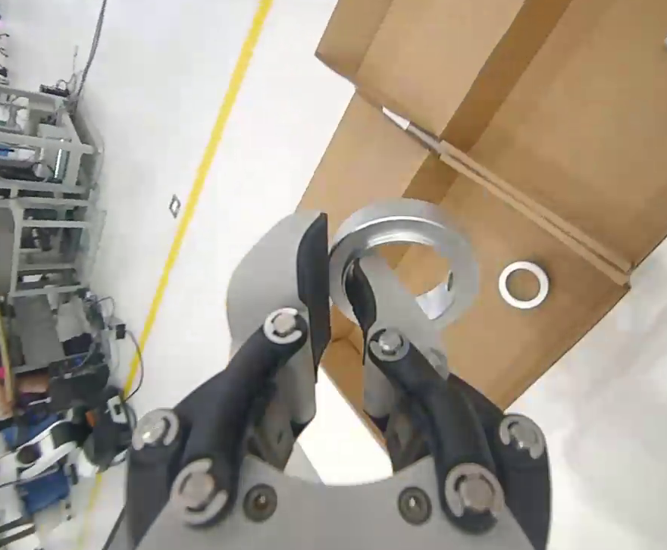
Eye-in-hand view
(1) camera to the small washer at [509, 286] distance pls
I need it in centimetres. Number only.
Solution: 39.8
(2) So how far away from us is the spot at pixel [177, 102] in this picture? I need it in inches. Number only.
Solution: 84.5
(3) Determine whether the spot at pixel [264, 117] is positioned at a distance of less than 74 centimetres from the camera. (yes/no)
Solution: no
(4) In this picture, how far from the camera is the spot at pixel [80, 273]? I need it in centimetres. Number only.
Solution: 340.4
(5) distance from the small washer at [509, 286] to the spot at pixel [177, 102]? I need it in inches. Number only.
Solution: 92.6
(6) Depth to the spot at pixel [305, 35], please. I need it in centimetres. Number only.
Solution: 146.5
